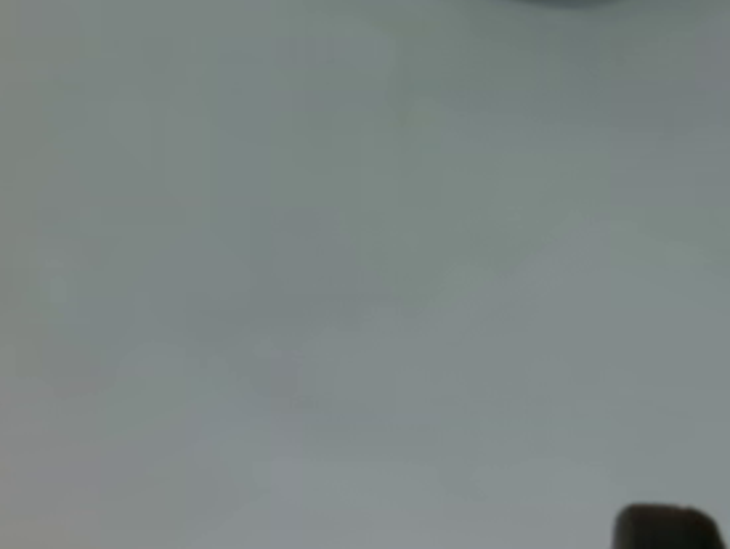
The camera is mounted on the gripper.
The range from the camera to pixel (248,213) is 48 cm.
A string stretched from pixel (49,529) to pixel (704,298) would measure 20 cm.
The range from the camera to pixel (19,202) is 48 cm.
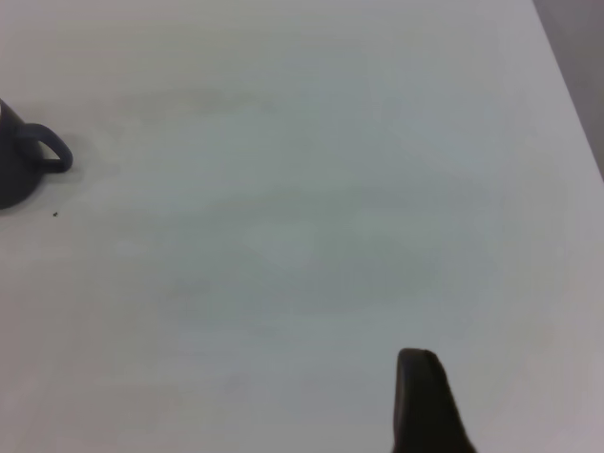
The range from the camera to the cup at (14,164) is 53 cm.
A string stretched from the cup at (14,164) to pixel (124,372) would measure 22 cm.
The range from the camera to pixel (526,402) is 46 cm.
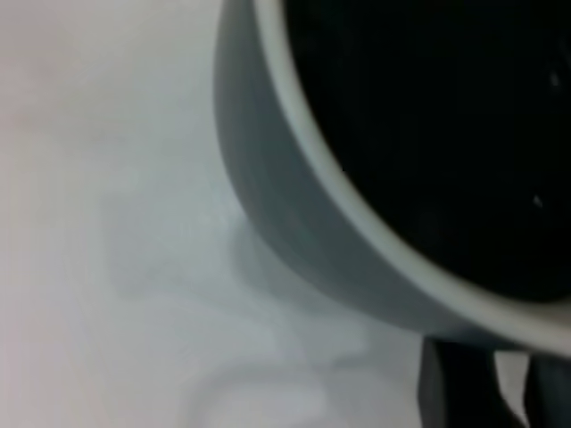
The range from the camera to pixel (306,325) is 16 cm.
A string stretched from pixel (48,211) to pixel (175,339) would measure 5 cm.
The range from the camera to pixel (175,339) is 15 cm.
